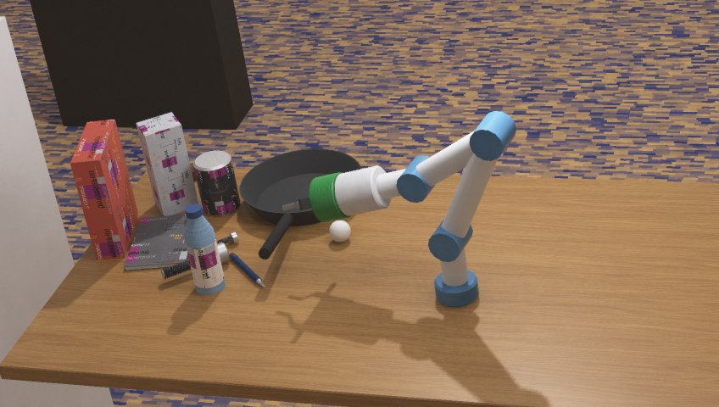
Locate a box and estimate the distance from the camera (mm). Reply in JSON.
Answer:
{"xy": [167, 164], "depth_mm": 2837}

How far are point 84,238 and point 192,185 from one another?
169.0 cm

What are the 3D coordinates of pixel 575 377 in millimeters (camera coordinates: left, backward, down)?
(-336, -2304, 271)

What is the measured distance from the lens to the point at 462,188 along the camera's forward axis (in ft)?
7.817

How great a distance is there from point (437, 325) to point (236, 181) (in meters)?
0.593

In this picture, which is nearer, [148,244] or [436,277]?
[436,277]

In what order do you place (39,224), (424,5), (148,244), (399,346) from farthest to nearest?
(424,5), (39,224), (148,244), (399,346)

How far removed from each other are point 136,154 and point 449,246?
103.33 inches

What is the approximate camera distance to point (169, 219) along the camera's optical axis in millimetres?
2862

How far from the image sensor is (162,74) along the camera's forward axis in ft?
16.122

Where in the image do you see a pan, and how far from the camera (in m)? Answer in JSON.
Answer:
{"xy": [289, 186], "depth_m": 2.917}

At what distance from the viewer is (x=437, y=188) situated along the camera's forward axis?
2845 mm

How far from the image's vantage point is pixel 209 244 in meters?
2.590

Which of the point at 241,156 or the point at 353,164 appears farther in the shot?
the point at 241,156

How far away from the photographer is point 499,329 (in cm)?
243.6

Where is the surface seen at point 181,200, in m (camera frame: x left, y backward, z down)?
(0.348, -2.884, -0.006)

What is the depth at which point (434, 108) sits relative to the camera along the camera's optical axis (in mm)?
4902

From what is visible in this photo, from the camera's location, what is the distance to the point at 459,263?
2.477 meters

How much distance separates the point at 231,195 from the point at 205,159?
0.279 ft
